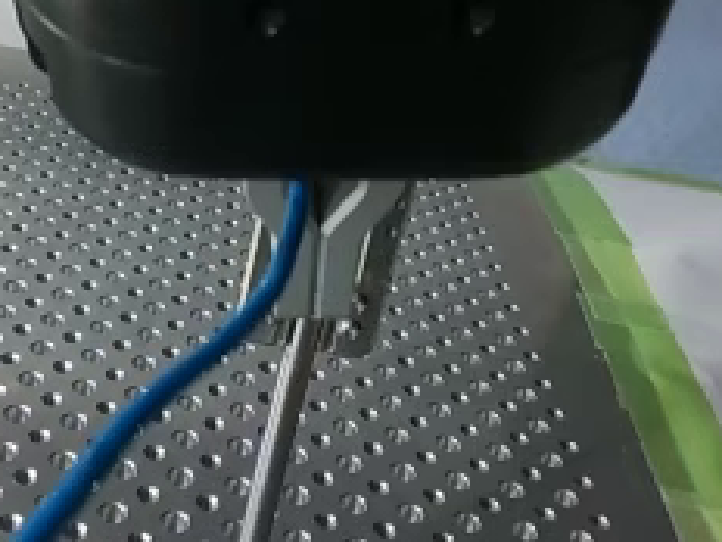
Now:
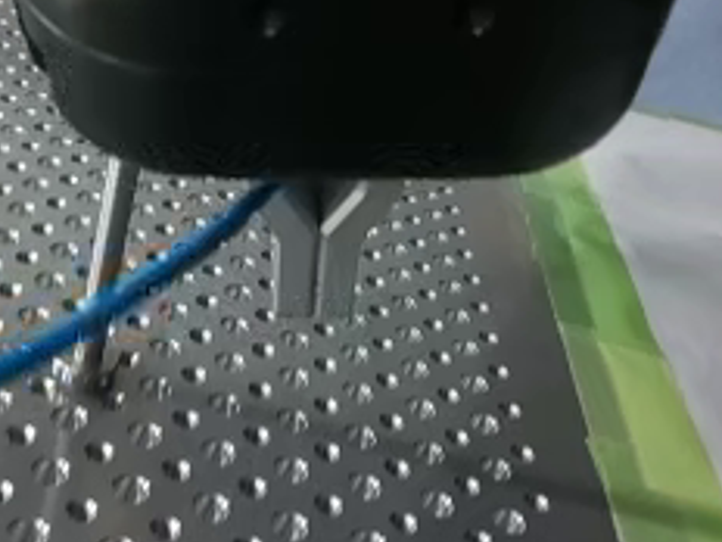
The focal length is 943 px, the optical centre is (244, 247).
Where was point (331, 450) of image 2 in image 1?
out of view
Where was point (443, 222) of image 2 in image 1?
[526, 376]
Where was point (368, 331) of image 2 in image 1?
[482, 536]
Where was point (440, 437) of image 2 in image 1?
out of view
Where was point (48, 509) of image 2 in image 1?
out of view
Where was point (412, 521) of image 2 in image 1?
out of view
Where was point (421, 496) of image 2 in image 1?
out of view
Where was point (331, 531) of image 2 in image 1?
out of view
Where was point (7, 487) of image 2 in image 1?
out of view
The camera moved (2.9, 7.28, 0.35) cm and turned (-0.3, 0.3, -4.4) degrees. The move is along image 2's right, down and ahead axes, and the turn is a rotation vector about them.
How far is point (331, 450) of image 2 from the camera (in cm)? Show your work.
Match in image 1: out of view, so can't triangulate
Depth by eye ≈ 26.1 cm
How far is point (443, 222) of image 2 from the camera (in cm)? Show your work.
Match in image 1: (526, 376)
Lens distortion: small
Without the rotation = (526, 376) rotated by (0.3, -0.3, 4.4) degrees = (510, 392)
Disparity in y = 392 - 222 = 170 px
Pixels from centre = 392 - 247 = 145 px
Depth = (focal length × move down - pixels from centre × move ahead) / disparity = (943 × 7.28 - 145 × 0.35) / 170 = (6865.04 - 50.75) / 170 = 6814.29 / 170 = 40.1 cm
